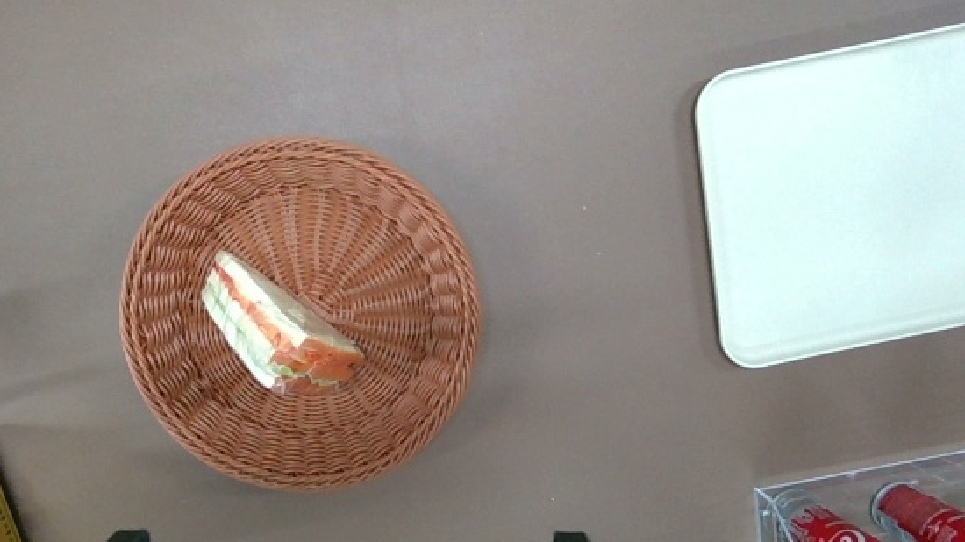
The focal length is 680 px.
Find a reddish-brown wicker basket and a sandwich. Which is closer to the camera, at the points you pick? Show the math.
Reddish-brown wicker basket: pixel (404, 237), depth ≈ 58.4 cm
Sandwich: pixel (278, 328), depth ≈ 49.7 cm
Depths: 49.7 < 58.4
Closer to the camera: sandwich
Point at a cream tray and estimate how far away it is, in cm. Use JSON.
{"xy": [843, 211], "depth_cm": 60.7}
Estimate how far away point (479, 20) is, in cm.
56.7
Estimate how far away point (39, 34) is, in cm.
55.8
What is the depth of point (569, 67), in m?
0.576
